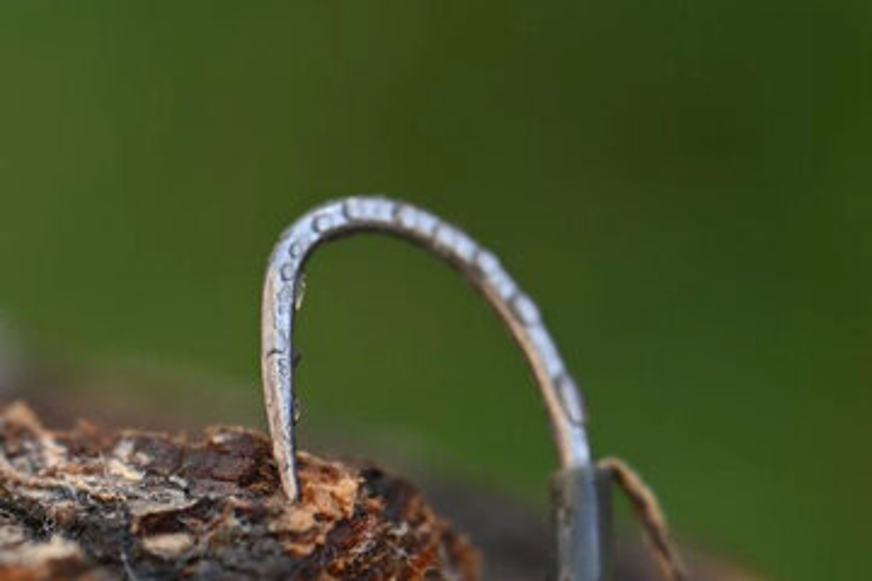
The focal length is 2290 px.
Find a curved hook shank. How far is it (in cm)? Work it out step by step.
Pixel: (444, 250)
Endpoints: (267, 282), (558, 354)
Size in pixels = √((558 − 267)² + (354 − 282)²) = 300 px
Physical size ≈ 1.1 cm
Depth = focal length × physical size / size in pixels = 2290 × 1.1 / 300 = 8.4 cm
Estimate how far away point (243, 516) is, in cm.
7.3
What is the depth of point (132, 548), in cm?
7.2
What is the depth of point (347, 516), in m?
0.074
